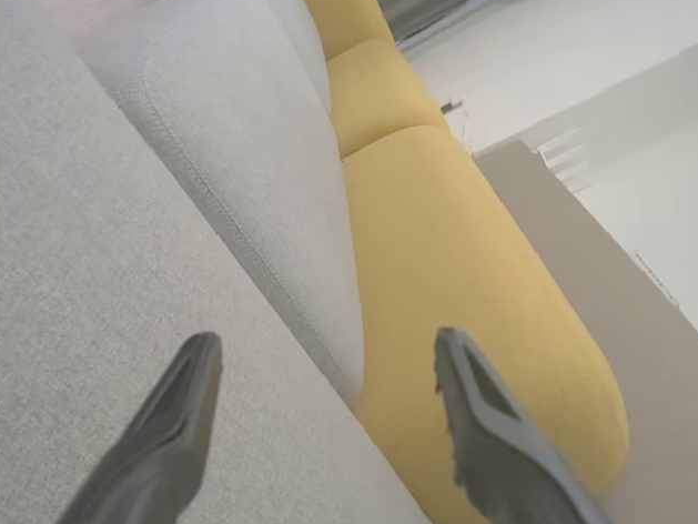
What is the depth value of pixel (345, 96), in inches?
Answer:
Its depth is about 83.2 in.
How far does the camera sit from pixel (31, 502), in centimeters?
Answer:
Maybe 17.8 cm.
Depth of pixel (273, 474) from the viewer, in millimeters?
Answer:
Approximately 332 mm.
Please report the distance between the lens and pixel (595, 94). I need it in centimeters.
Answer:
About 193.6 cm from the camera.
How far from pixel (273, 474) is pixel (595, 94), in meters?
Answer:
My estimate is 1.968 m.
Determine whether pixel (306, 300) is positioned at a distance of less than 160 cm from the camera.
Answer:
yes
